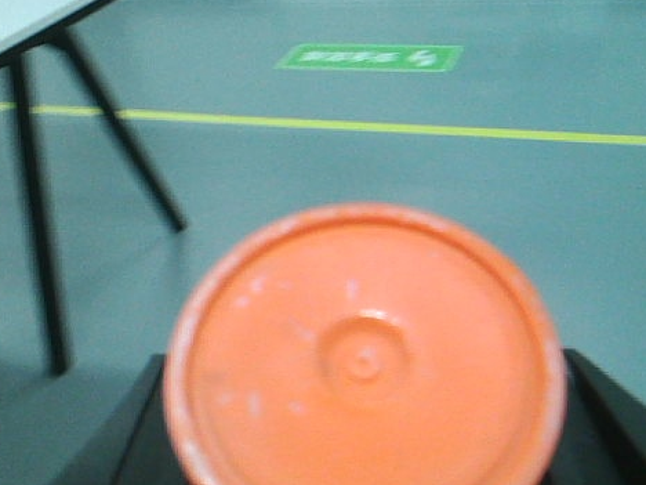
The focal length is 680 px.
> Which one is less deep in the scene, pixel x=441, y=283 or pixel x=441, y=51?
pixel x=441, y=283
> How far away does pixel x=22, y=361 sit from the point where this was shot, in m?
1.58 metres
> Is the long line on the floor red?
No, the long line on the floor is yellow.
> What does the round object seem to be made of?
It seems to be made of plastic.
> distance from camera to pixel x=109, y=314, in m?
1.70 metres
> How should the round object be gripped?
Around its rim, gently but firmly.
